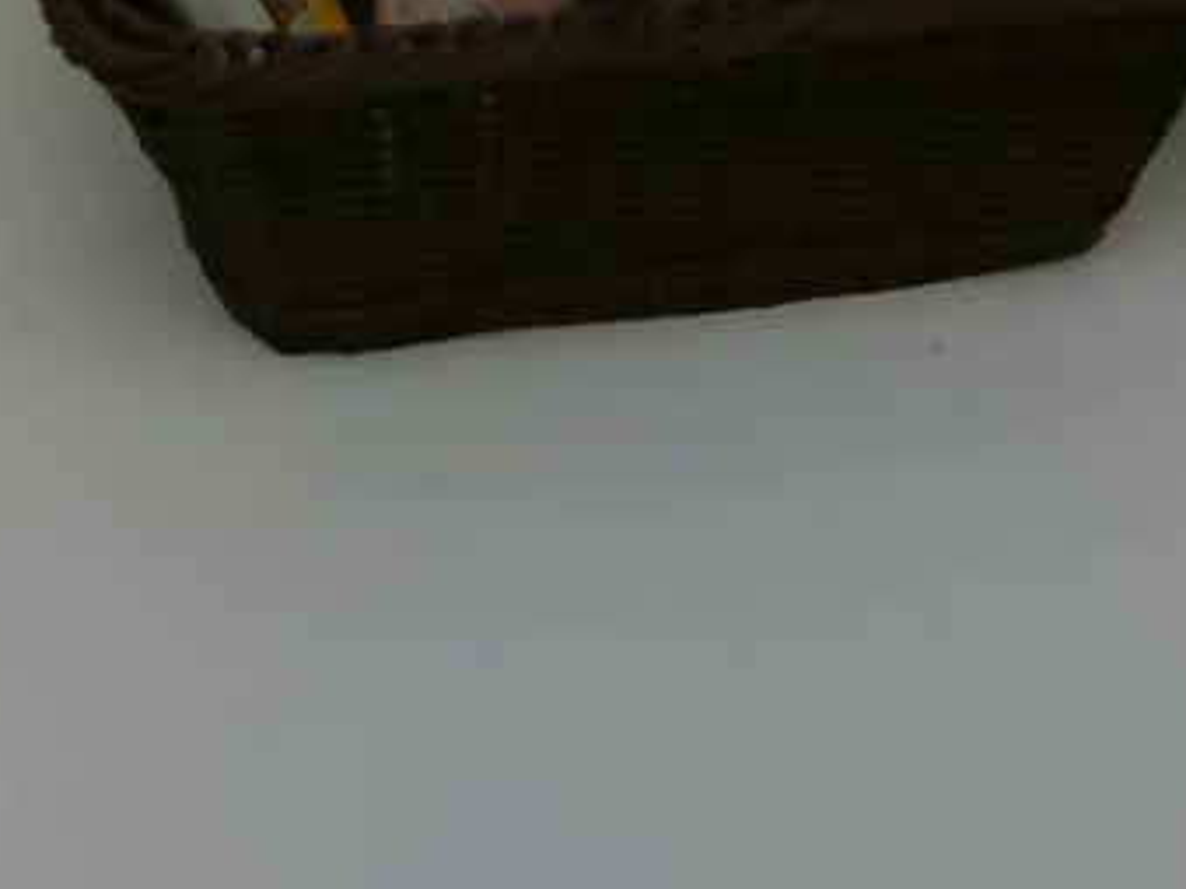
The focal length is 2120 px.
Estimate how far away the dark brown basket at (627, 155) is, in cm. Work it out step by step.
Real size ≈ 19.9 cm
Opposite edges: (127, 119), (1170, 119)
Size in the image = 1170 - 127 = 1043 px
Depth = focal length × real size / size in the image = 2120 × 19.9 / 1043 = 40.4 cm
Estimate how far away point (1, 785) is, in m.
0.358
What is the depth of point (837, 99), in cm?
39.1
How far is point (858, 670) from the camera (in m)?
0.386
